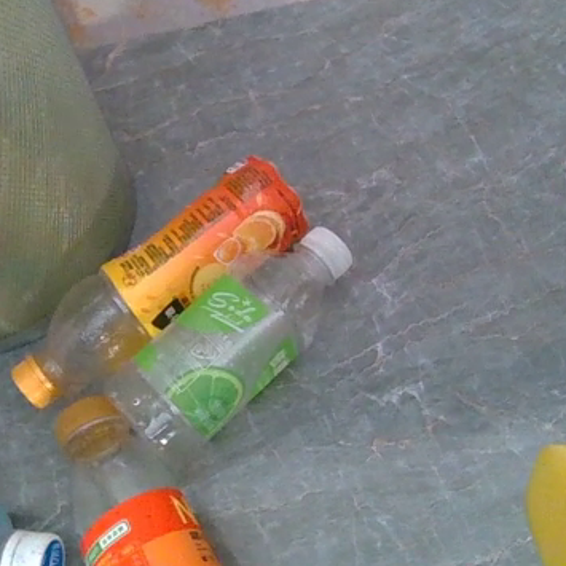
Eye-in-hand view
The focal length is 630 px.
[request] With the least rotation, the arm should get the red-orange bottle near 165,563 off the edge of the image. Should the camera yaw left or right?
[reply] right
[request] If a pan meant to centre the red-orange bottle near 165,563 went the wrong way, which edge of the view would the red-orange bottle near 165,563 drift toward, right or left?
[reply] left
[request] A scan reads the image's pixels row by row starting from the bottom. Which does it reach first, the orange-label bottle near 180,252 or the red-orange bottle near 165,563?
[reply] the red-orange bottle
